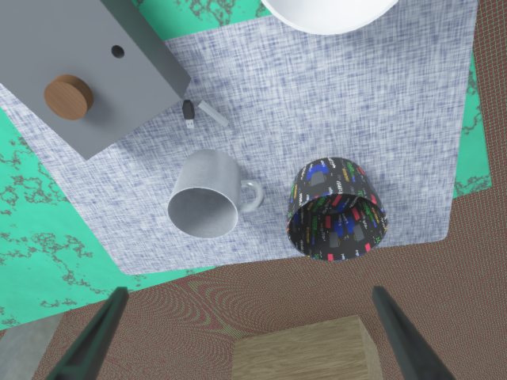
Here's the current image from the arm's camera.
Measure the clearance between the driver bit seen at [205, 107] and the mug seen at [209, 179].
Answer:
1.4 inches.
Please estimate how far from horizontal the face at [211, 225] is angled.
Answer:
88 deg.
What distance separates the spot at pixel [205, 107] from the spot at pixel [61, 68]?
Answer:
5.5 inches.
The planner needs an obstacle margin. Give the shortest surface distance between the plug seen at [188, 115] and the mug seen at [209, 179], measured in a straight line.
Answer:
1.3 inches.
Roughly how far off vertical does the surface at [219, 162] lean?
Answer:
2 deg.
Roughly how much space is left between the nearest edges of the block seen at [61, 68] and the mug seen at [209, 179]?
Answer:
2.8 inches.
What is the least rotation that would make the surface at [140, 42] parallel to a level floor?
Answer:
89 deg.
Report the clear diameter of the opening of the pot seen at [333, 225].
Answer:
4.2 inches.
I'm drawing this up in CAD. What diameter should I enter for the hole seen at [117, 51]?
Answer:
0.5 inches.
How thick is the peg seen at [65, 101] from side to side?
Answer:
1.5 inches.
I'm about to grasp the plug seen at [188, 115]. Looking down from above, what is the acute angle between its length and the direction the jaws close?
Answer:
87 deg.
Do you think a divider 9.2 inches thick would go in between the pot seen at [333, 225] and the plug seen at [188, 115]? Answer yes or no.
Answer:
No.
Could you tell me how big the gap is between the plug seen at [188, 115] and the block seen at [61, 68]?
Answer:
0.6 inches.
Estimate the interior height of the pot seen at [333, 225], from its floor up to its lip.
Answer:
2.9 inches.
